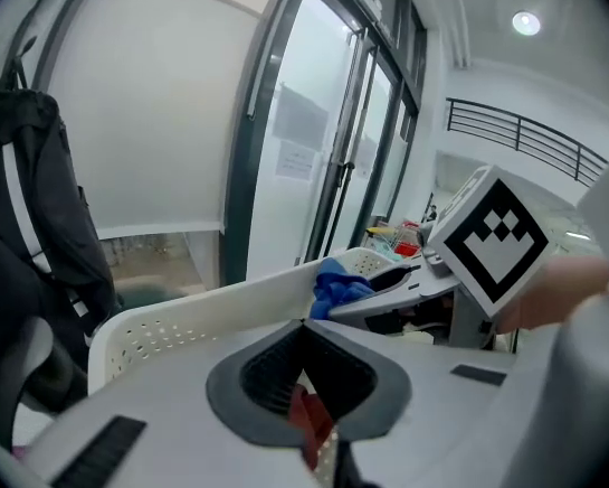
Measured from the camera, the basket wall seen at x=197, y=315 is 0.118 m away.
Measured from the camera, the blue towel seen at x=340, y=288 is 0.177 m away.
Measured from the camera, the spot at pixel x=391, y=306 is 0.118 m away.
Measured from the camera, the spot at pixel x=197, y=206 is 0.750 m away.
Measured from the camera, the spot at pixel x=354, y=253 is 0.295 m away.
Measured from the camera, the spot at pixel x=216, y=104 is 0.576 m away.
